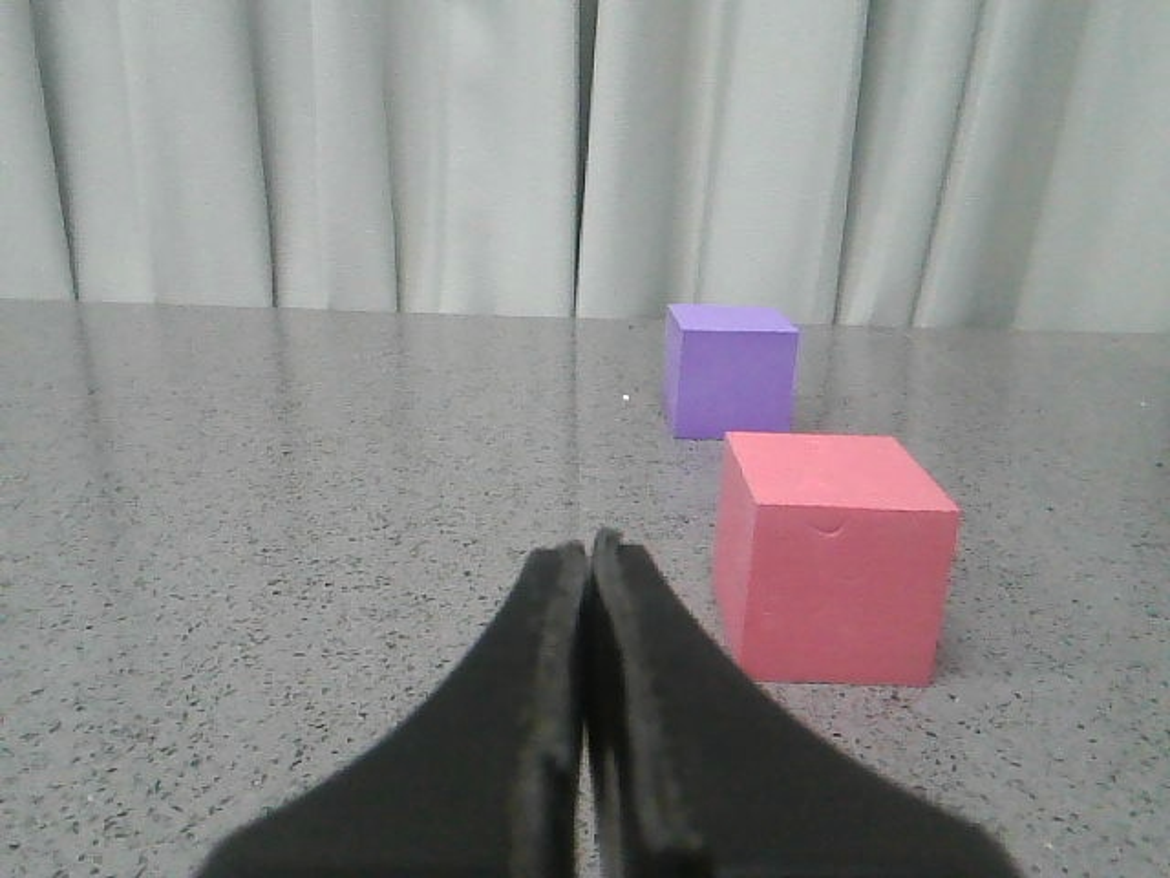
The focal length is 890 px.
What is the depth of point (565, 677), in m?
0.085
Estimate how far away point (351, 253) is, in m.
0.711
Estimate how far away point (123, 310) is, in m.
0.704
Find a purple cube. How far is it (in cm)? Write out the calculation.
Position in the image: (728, 355)
Opposite edges: (664, 370), (794, 375)
Apparent span = √((794 − 664)² + (375 − 370)²) = 130 px
True span ≈ 6.9 cm
Distance = focal length × true span ÷ apparent span = 890 × 6.9 ÷ 130 = 47.2 cm
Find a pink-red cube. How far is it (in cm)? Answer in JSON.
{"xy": [834, 531], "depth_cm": 26.0}
